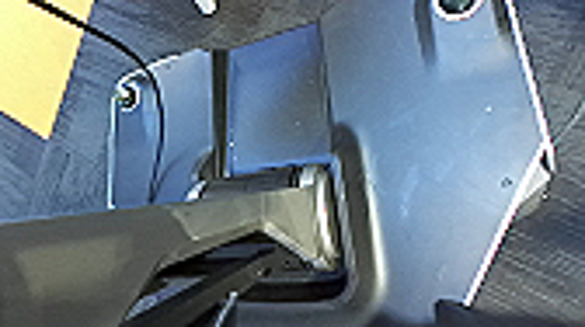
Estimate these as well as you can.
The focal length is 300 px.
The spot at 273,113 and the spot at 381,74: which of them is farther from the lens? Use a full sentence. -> Of the spot at 273,113 and the spot at 381,74, the more distant from the viewpoint is the spot at 273,113.
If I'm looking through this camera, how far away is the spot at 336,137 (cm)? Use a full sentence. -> The spot at 336,137 sits 42.3 centimeters from the camera.
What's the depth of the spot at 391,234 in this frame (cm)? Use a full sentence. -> The estimated depth of the spot at 391,234 from the camera is 36.5 centimeters.
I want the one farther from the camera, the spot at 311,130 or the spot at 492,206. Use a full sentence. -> Comparing the spot at 492,206 and the spot at 311,130, the more distant object is the spot at 311,130.
